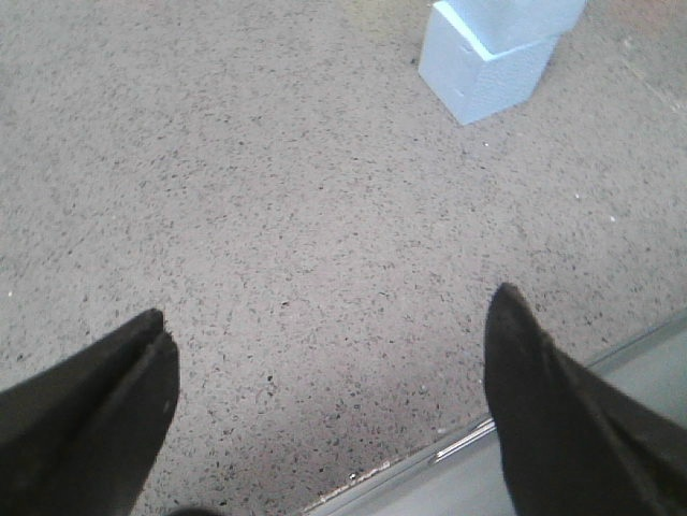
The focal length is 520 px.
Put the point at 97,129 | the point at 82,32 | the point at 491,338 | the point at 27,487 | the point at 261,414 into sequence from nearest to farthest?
the point at 27,487 < the point at 491,338 < the point at 261,414 < the point at 97,129 < the point at 82,32

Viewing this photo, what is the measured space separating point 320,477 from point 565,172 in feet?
0.804

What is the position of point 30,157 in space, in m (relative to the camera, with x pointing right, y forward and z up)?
(-0.200, 0.338, 0.049)

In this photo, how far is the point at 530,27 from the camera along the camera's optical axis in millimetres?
315

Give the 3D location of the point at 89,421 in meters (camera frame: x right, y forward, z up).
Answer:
(-0.037, 0.077, -0.027)

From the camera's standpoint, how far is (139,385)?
8.9 centimetres

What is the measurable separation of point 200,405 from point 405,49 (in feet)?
0.963

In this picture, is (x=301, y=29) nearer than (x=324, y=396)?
No

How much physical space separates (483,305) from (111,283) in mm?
210

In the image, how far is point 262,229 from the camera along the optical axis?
0.319 m

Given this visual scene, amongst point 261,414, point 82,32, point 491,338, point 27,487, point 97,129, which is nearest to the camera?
point 27,487

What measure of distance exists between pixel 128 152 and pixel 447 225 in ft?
0.691

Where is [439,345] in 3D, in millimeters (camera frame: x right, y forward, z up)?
(52, 287, -60)

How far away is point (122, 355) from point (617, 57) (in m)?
0.443

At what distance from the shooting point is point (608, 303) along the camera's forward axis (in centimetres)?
30.5

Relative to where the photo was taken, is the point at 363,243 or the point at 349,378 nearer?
the point at 349,378

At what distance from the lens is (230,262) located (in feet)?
1.006

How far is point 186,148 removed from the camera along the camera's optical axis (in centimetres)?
34.8

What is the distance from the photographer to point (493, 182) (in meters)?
0.346

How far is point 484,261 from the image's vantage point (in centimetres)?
31.5

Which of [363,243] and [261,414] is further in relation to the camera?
[363,243]

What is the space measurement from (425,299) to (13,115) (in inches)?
11.70

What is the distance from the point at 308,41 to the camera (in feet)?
1.339
